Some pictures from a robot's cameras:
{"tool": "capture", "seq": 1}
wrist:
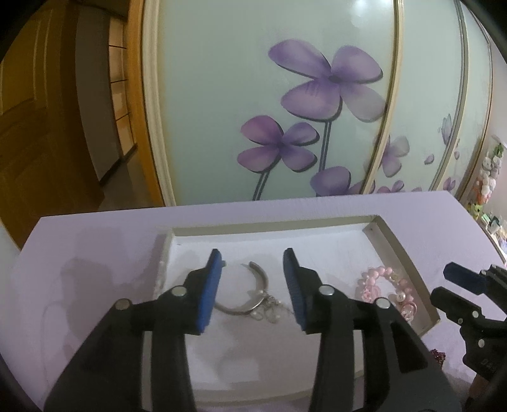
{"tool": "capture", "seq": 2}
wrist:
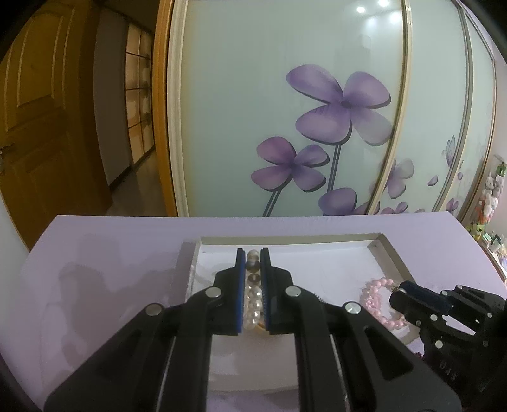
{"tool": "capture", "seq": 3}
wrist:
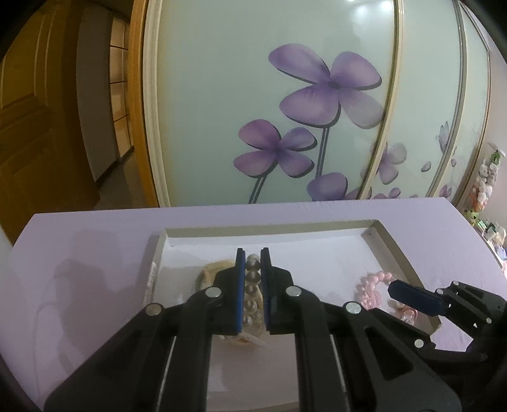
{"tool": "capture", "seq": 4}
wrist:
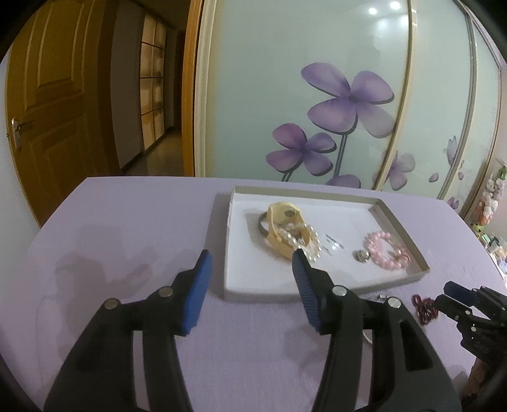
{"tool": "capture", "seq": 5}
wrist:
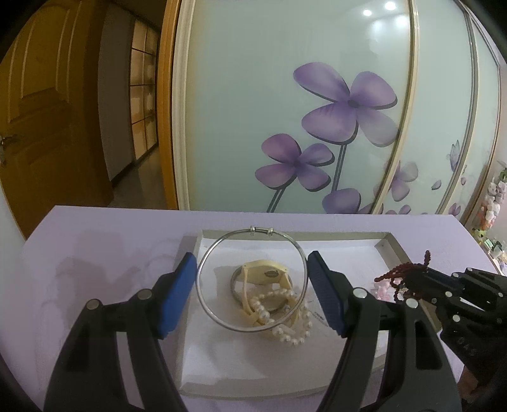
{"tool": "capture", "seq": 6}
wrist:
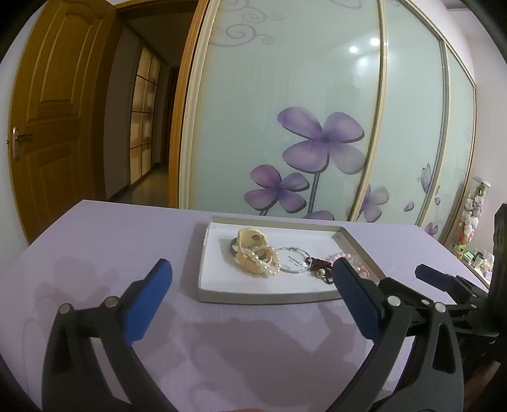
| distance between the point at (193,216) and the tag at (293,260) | 23.0 cm |
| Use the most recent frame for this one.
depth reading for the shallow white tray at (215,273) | 26.7 cm |
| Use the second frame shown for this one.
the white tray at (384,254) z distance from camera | 26.0 cm |
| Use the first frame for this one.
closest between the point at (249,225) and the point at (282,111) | the point at (249,225) |
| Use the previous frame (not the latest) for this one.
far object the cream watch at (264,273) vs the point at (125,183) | the point at (125,183) |
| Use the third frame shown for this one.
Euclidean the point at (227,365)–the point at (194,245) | 14.0 cm |
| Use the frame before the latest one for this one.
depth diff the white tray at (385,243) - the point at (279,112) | -26.8 cm |
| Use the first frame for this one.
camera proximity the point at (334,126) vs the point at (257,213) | the point at (257,213) |
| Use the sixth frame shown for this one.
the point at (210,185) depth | 76.0 cm |
